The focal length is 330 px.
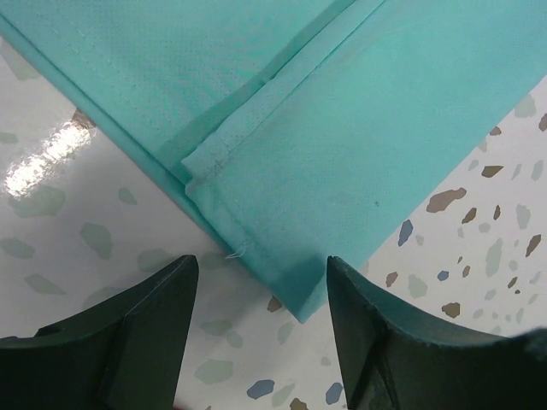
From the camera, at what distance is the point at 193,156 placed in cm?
13.8

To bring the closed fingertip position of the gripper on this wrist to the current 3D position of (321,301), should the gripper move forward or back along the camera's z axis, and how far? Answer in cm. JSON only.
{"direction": "forward", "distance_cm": 2.9}

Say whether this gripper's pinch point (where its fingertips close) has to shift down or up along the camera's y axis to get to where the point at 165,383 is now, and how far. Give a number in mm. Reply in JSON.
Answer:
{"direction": "down", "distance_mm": 31}

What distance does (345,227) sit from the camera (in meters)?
0.178

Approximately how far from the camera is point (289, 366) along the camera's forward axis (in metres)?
0.188

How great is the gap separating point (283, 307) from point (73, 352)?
0.128 metres

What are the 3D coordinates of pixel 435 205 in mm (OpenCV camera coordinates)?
(93, -1, 198)

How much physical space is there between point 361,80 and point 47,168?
0.139m

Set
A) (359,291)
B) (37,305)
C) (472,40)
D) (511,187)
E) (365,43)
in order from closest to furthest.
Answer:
(359,291) → (37,305) → (365,43) → (472,40) → (511,187)

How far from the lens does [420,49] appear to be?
168 millimetres

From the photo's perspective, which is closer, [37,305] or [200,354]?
[37,305]

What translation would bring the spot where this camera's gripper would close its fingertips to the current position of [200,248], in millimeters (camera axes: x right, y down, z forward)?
(-28, -6, 3)

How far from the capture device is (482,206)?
0.213 m

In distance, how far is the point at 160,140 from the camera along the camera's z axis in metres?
0.134

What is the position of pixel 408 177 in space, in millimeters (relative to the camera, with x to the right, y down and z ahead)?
(72, -17, 185)

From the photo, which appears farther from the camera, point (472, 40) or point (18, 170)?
point (472, 40)

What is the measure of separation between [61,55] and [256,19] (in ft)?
0.243

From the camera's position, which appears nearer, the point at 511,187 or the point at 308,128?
the point at 308,128

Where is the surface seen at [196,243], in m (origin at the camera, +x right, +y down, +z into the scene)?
(-0.037, 0.016, 0.150)

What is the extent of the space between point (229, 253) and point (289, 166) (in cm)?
5.0

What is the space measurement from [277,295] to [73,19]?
0.141 metres

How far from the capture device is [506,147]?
8.18 inches

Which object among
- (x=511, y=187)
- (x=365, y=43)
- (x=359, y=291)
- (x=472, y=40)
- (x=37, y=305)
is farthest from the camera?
(x=511, y=187)

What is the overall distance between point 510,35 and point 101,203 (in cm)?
23.0

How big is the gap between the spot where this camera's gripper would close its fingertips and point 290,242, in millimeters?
21

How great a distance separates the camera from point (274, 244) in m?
0.161

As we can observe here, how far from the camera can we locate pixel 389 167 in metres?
0.178
